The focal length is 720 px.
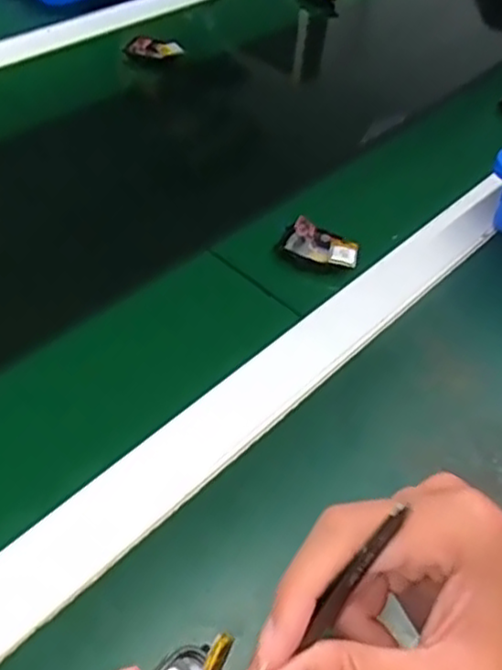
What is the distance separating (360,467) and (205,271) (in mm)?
178

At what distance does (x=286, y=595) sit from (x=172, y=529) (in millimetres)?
132

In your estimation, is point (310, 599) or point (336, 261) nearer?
point (310, 599)

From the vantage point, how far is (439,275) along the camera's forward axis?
516mm

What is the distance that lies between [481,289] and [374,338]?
0.101 m

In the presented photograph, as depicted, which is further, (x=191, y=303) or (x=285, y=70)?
(x=285, y=70)

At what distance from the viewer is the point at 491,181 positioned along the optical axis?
55.2cm

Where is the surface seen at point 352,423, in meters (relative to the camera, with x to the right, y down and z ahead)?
(0.059, 0.051, 0.422)

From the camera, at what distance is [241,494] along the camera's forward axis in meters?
0.381

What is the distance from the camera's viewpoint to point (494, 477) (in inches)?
15.91

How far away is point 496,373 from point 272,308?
0.152 metres

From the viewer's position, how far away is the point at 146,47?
69.0 centimetres

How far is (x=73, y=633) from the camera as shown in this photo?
330 millimetres

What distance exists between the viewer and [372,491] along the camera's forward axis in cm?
40.5

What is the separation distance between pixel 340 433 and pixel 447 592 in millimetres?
170

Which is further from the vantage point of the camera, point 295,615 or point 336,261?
point 336,261

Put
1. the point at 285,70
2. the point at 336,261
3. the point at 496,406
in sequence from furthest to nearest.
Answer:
the point at 285,70 → the point at 336,261 → the point at 496,406

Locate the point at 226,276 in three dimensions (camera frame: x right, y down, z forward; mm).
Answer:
(-17, -41, 503)

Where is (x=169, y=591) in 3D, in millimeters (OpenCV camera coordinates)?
(-38, 118, 346)

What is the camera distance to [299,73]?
2.364 meters

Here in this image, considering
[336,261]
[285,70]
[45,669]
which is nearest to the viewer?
[45,669]

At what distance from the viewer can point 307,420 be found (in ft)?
1.367

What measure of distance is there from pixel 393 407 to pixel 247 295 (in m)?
0.127
